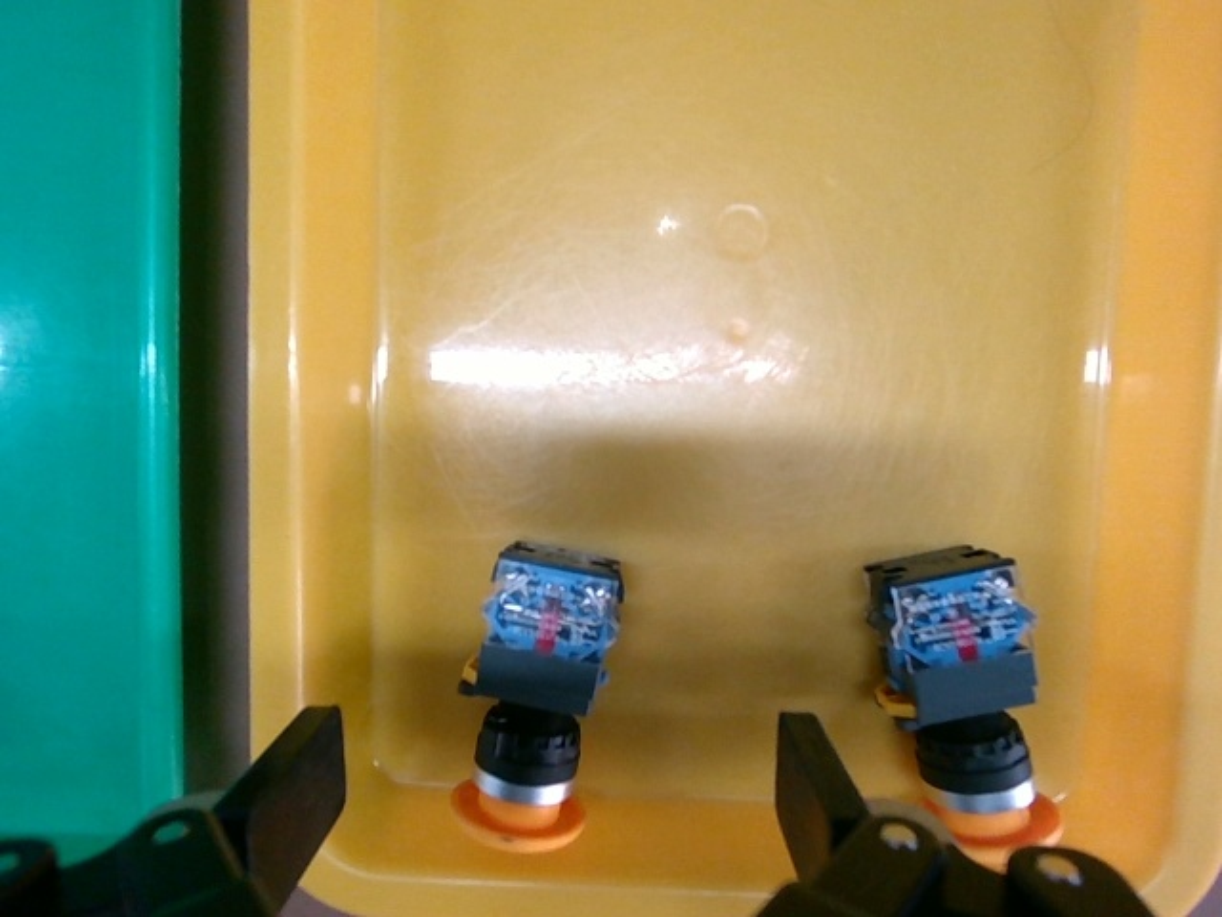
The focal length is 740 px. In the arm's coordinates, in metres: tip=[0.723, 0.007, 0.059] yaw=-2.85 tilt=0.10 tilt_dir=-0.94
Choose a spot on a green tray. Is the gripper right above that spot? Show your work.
Green tray: pixel (90, 658)
Where the gripper would land: (578, 684)
Gap right in the image ≈ -0.155 m
Gap up in the image ≈ -0.001 m
Image right, in the arm's axes = (cos(yaw), sin(yaw)) = (cos(-2.85), sin(-2.85)) = (-0.958, -0.287)
Image up, in the arm's axes = (-sin(yaw), cos(yaw)) = (0.287, -0.958)
Move = gap right · image right + gap up · image up = -0.155 · (-0.958, -0.287) + (-0.001) · (0.287, -0.958) = (0.148, 0.045) m
New position = tip + move = (0.723, 0.007) + (0.148, 0.045) = (0.871, 0.052) m
Length of the move = √(0.148² + 0.045²) = 0.155 m
Lined up (within 0.02 m)? 0.155 ≥ 0.02, so no
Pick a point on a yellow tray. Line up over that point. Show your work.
Yellow tray: pixel (745, 300)
Where the gripper would land: (578, 684)
Gap right in the image ≈ 0.049 m
Gap up in the image ≈ 0.104 m
Image right, in the arm's axes = (cos(yaw), sin(yaw)) = (cos(-2.85), sin(-2.85)) = (-0.958, -0.287)
Image up, in the arm's axes = (-sin(yaw), cos(yaw)) = (0.287, -0.958)
Move = gap right · image right + gap up · image up = 0.049 · (-0.958, -0.287) + 0.104 · (0.287, -0.958) = (-0.017, -0.114) m
New position = tip + move = (0.723, 0.007) + (-0.017, -0.114) = (0.706, -0.107) m
Length of the move = √((-0.017)² + (-0.114)²) = 0.115 m
Lined up before moving (within 0.02 m)? 0.115 ≥ 0.02, so no
